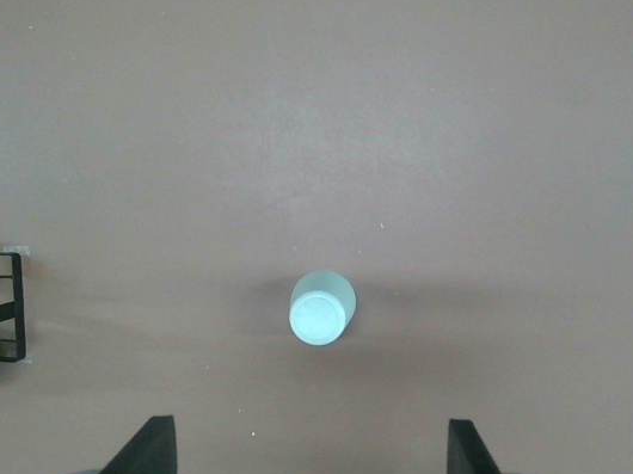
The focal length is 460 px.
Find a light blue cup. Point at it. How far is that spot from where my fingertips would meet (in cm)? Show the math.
Where the fingertips would meet: at (316, 430), depth ≈ 16.4 cm
Light blue cup: at (324, 301), depth ≈ 46.2 cm
Forward = object depth - fingertip depth = 46.2 - 16.4 = 29.8 cm
Right of the fingertips ≈ -1.2 cm
Down from the fingertips ≈ -2.1 cm
Distance = sqrt(forward^2 + right^2 + down^2) = sqrt(29.8^2 + (-1.2)^2 + (-2.1)^2) = 29.9 cm
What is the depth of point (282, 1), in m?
0.504
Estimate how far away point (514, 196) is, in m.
0.525
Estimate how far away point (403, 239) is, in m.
0.534
